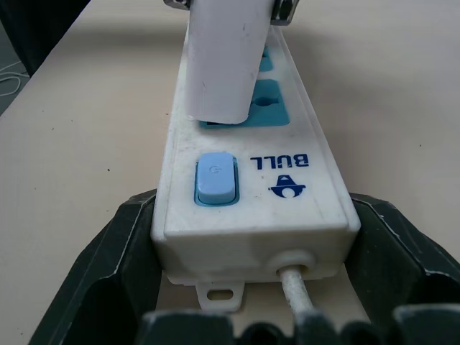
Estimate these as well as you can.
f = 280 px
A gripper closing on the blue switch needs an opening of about 1.1 cm.
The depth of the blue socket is 11.3 cm.
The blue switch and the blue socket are 4.8 cm apart.
